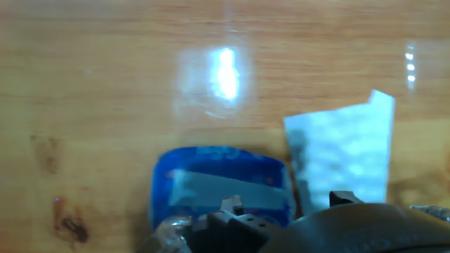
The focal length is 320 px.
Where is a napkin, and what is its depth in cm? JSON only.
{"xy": [338, 138], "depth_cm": 34.2}
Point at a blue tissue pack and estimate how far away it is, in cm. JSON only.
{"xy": [202, 174], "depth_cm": 30.8}
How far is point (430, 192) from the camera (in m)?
0.351
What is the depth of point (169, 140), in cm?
33.4
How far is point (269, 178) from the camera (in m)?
0.311
